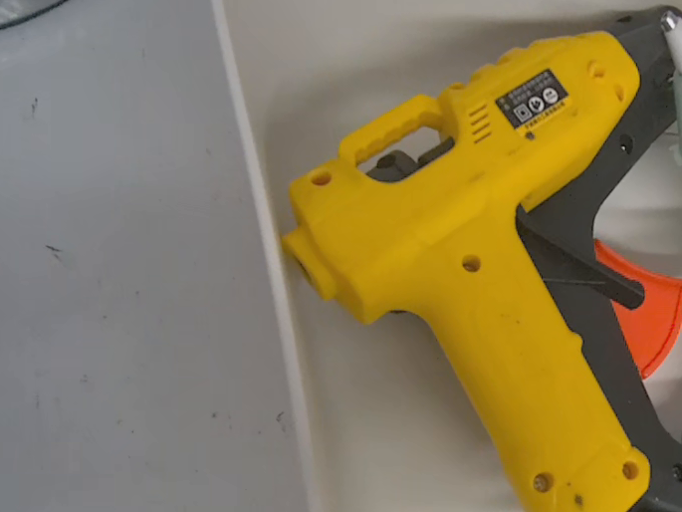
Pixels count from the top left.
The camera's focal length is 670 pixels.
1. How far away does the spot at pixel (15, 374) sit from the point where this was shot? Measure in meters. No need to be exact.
0.22
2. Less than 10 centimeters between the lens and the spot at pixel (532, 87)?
no
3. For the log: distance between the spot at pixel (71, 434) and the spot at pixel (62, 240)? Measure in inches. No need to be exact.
2
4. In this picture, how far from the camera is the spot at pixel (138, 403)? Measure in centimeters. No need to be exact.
22
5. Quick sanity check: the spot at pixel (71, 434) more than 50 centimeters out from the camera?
no
